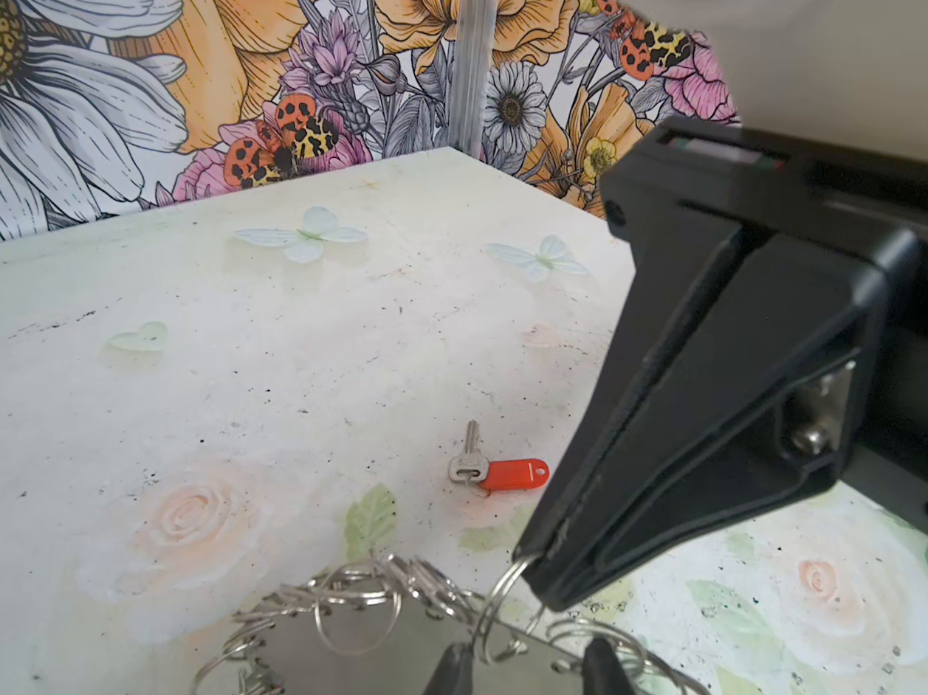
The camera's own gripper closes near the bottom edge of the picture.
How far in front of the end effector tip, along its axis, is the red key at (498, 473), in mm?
202 mm
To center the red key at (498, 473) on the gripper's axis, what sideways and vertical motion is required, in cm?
left by 1.7 cm / down by 10.2 cm
